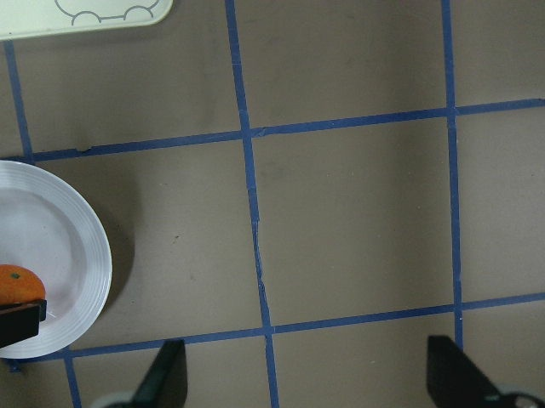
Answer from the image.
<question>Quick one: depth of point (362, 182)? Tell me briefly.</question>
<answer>Looks like 46.5cm.</answer>
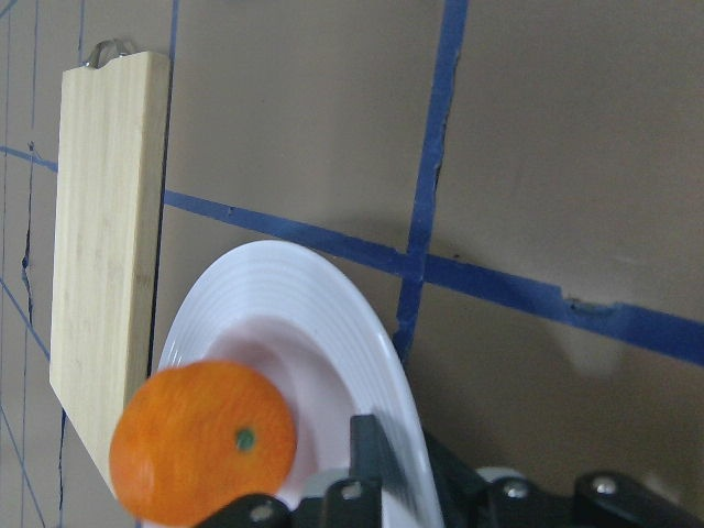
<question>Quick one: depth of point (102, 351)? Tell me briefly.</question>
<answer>Looks like 41.0cm.</answer>
